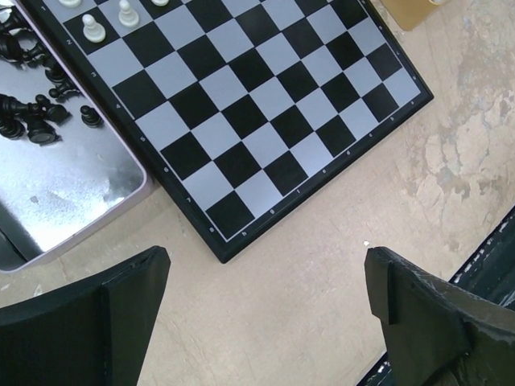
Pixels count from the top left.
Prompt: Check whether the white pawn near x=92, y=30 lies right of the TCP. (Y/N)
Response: N

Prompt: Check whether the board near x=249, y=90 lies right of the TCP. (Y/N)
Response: N

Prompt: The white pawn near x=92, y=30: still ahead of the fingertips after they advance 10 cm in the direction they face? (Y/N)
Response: Y

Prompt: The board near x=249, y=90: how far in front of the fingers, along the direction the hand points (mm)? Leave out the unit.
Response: 202

